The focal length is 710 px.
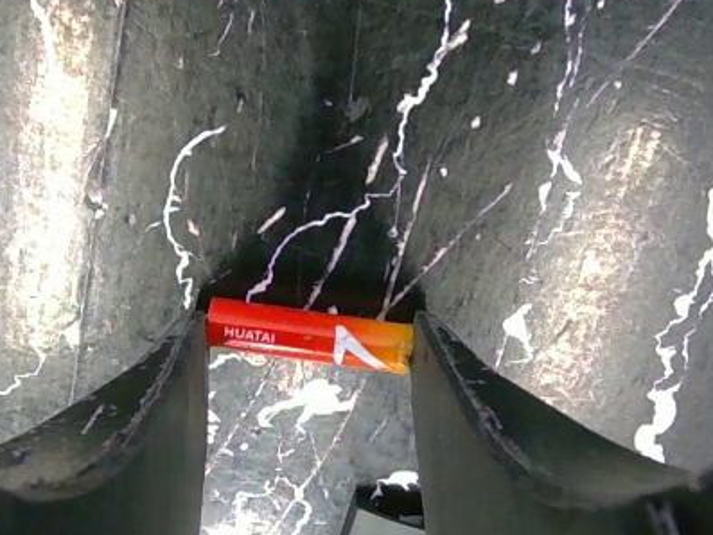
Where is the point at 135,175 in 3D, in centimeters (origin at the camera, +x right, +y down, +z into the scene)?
(-4.4, -1.9, 13.8)

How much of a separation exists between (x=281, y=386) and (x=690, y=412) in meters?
0.093

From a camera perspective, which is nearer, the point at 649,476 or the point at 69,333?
the point at 649,476

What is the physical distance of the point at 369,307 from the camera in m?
0.151

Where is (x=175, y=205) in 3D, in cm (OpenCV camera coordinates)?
(-3.7, -1.3, 14.1)

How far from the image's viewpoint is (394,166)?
0.139m

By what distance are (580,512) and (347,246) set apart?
0.318ft

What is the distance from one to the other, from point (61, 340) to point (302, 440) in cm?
5.9

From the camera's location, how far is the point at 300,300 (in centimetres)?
15.0

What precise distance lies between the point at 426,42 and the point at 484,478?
81mm

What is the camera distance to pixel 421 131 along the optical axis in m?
0.137

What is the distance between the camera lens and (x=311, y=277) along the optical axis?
0.486ft

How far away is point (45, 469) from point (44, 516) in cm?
1.6

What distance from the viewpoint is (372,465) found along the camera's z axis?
0.168 metres

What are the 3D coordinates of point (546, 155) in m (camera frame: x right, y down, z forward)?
(0.037, -0.022, 0.139)

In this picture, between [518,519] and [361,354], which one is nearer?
[518,519]

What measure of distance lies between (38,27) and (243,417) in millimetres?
92

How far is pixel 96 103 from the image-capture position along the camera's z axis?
0.132 metres

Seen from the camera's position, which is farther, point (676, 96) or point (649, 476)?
point (676, 96)

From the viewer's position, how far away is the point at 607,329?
155mm

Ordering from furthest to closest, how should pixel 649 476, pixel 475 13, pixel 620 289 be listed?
pixel 620 289 > pixel 475 13 > pixel 649 476

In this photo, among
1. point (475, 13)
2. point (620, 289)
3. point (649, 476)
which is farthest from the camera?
point (620, 289)

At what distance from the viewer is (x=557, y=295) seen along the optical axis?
151 mm
